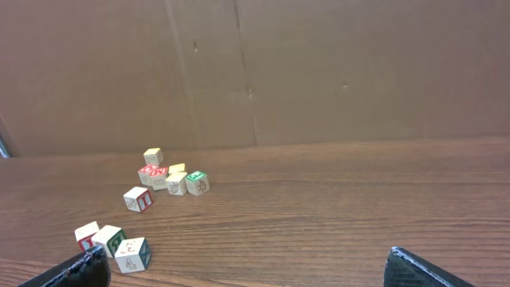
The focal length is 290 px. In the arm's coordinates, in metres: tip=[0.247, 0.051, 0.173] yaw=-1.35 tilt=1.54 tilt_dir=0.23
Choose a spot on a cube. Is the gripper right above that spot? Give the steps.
Cube: at (138, 199)
Spot straight below the gripper: below the picture
Error right in the picture ≈ -0.206 m
Error up in the picture ≈ 0.321 m
Picture right, in the arm's axes = (cos(yaw), sin(yaw)) = (cos(-1.35), sin(-1.35)) = (0.219, -0.976)
Picture up, in the arm's axes = (-sin(yaw), cos(yaw)) = (0.976, 0.219)
Move = error right × picture right + error up × picture up = -0.206 × (0.219, -0.976) + 0.321 × (0.976, 0.219) = (0.268, 0.271) m
Target = tip + move = (0.247, 0.051) + (0.268, 0.271) = (0.515, 0.322) m
Length of the move = √(0.268² + 0.271²) = 0.381 m
Lined up (within 0.02 m)? 0.381 ≥ 0.02, so no
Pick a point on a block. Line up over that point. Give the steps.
Block: at (133, 255)
Spot straight below the gripper: below the picture
Error right in the picture ≈ -0.163 m
Error up in the picture ≈ 0.185 m
Picture right, in the arm's axes = (cos(yaw), sin(yaw)) = (cos(-1.35), sin(-1.35)) = (0.219, -0.976)
Picture up, in the arm's axes = (-sin(yaw), cos(yaw)) = (0.976, 0.219)
Move = error right × picture right + error up × picture up = -0.163 × (0.219, -0.976) + 0.185 × (0.976, 0.219) = (0.145, 0.200) m
Target = tip + move = (0.247, 0.051) + (0.145, 0.200) = (0.392, 0.251) m
Length of the move = √(0.145² + 0.200²) = 0.247 m
Lined up already (within 0.02 m)? 0.247 ≥ 0.02, so no
